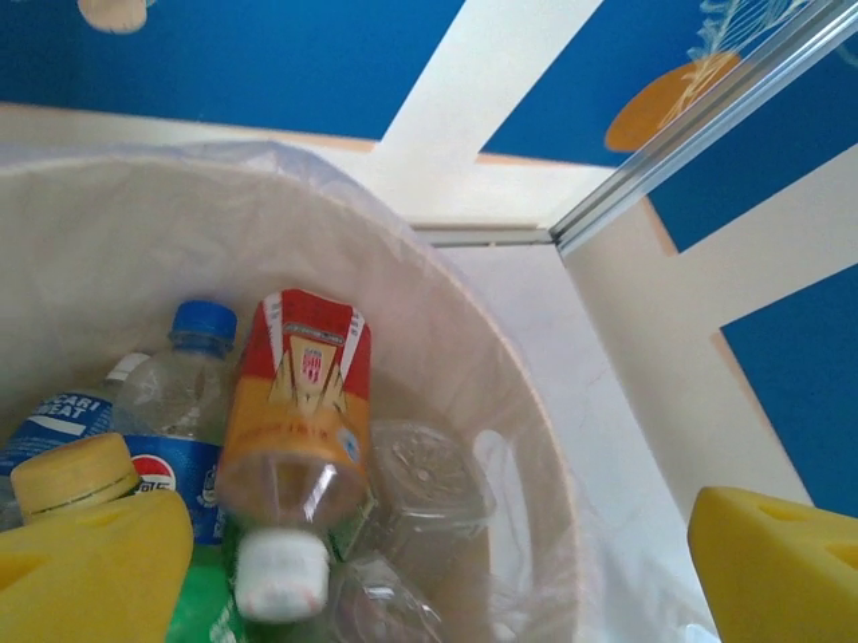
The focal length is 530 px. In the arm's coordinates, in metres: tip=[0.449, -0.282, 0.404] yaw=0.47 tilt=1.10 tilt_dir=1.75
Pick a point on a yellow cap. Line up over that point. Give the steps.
Yellow cap: pixel (74, 476)
Going straight down, the gripper lands at: (277, 582)
Offset right in the picture ≈ -0.066 m
Offset up in the picture ≈ 0.025 m
Picture right, in the arm's axes = (cos(yaw), sin(yaw)) = (cos(0.47), sin(0.47)) = (0.892, 0.453)
Picture up, in the arm's axes = (-sin(yaw), cos(yaw)) = (-0.453, 0.892)
Move = offset right × picture right + offset up × picture up = -0.066 × (0.892, 0.453) + 0.025 × (-0.453, 0.892) = (-0.070, -0.008) m
Goal = tip + move = (0.449, -0.282) + (-0.070, -0.008) = (0.379, -0.290) m
Length of the move = √((-0.070)² + (-0.008)²) = 0.070 m
Lined up already (within 0.02 m)? 0.070 ≥ 0.02, so no
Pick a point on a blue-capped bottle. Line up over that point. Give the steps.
Blue-capped bottle: pixel (181, 375)
Going straight down, the gripper lands at: (277, 582)
Offset right in the picture ≈ -0.043 m
Offset up in the picture ≈ 0.094 m
Picture right, in the arm's axes = (cos(yaw), sin(yaw)) = (cos(0.47), sin(0.47)) = (0.892, 0.453)
Picture up, in the arm's axes = (-sin(yaw), cos(yaw)) = (-0.453, 0.892)
Move = offset right × picture right + offset up × picture up = -0.043 × (0.892, 0.453) + 0.094 × (-0.453, 0.892) = (-0.081, 0.064) m
Goal = tip + move = (0.449, -0.282) + (-0.081, 0.064) = (0.368, -0.218) m
Length of the move = √((-0.081)² + 0.064²) = 0.103 m
Lined up already (within 0.02 m)? 0.103 ≥ 0.02, so no
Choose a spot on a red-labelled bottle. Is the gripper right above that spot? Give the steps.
Red-labelled bottle: pixel (295, 402)
Going straight down, the gripper lands at: (277, 582)
Offset right in the picture ≈ 0.000 m
Offset up in the picture ≈ 0.068 m
Picture right, in the arm's axes = (cos(yaw), sin(yaw)) = (cos(0.47), sin(0.47)) = (0.892, 0.453)
Picture up, in the arm's axes = (-sin(yaw), cos(yaw)) = (-0.453, 0.892)
Move = offset right × picture right + offset up × picture up = 0.000 × (0.892, 0.453) + 0.068 × (-0.453, 0.892) = (-0.031, 0.061) m
Goal = tip + move = (0.449, -0.282) + (-0.031, 0.061) = (0.418, -0.221) m
Length of the move = √((-0.031)² + 0.061²) = 0.068 m
Lined up (within 0.02 m)? 0.068 ≥ 0.02, so no
